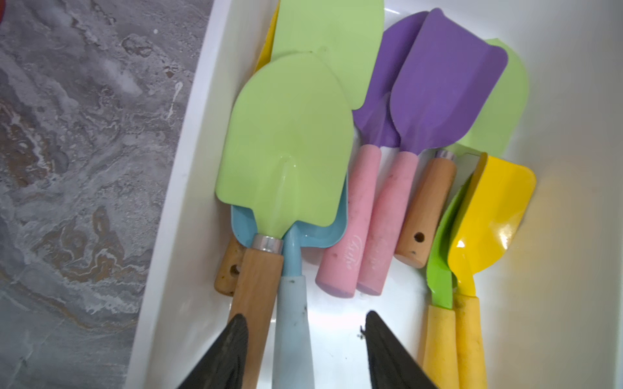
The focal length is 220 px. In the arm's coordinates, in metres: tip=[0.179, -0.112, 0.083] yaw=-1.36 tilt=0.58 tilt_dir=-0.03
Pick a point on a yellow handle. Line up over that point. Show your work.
Yellow handle: pixel (440, 351)
Spot straight below the gripper: (299, 301)
Error right in the picture ≈ 0.104 m
Error up in the picture ≈ -0.046 m
Picture right, in the arm's axes = (cos(yaw), sin(yaw)) = (cos(-1.36), sin(-1.36)) = (0.209, -0.978)
Picture up, in the arm's axes = (-sin(yaw), cos(yaw)) = (0.978, 0.209)
Move = error right × picture right + error up × picture up = 0.104 × (0.209, -0.978) + (-0.046) × (0.978, 0.209) = (-0.023, -0.111) m
Goal = tip + move = (0.179, -0.112) + (-0.023, -0.111) = (0.156, -0.223) m
Length of the move = √((-0.023)² + (-0.111)²) = 0.113 m
Lined up already (within 0.02 m)? 0.113 ≥ 0.02, so no
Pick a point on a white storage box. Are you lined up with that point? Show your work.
White storage box: pixel (550, 292)
Spot straight below the gripper: (299, 301)
Error right in the picture ≈ 0.173 m
Error up in the picture ≈ -0.005 m, after correcting for the viewing angle (in raw pixels, the point is above the landing spot)
Picture right, in the arm's axes = (cos(yaw), sin(yaw)) = (cos(-1.36), sin(-1.36)) = (0.209, -0.978)
Picture up, in the arm's axes = (-sin(yaw), cos(yaw)) = (0.978, 0.209)
Move = error right × picture right + error up × picture up = 0.173 × (0.209, -0.978) + (-0.005) × (0.978, 0.209) = (0.031, -0.170) m
Goal = tip + move = (0.179, -0.112) + (0.031, -0.170) = (0.210, -0.282) m
Length of the move = √(0.031² + (-0.170)²) = 0.173 m
Lined up (within 0.02 m)? 0.173 ≥ 0.02, so no
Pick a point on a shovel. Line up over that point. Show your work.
Shovel: pixel (503, 184)
Spot straight below the gripper: (299, 301)
Error right in the picture ≈ 0.156 m
Error up in the picture ≈ 0.066 m
Picture right, in the arm's axes = (cos(yaw), sin(yaw)) = (cos(-1.36), sin(-1.36)) = (0.209, -0.978)
Picture up, in the arm's axes = (-sin(yaw), cos(yaw)) = (0.978, 0.209)
Move = error right × picture right + error up × picture up = 0.156 × (0.209, -0.978) + 0.066 × (0.978, 0.209) = (0.097, -0.139) m
Goal = tip + move = (0.179, -0.112) + (0.097, -0.139) = (0.276, -0.251) m
Length of the move = √(0.097² + (-0.139)²) = 0.169 m
Lined up already (within 0.02 m)? 0.169 ≥ 0.02, so no
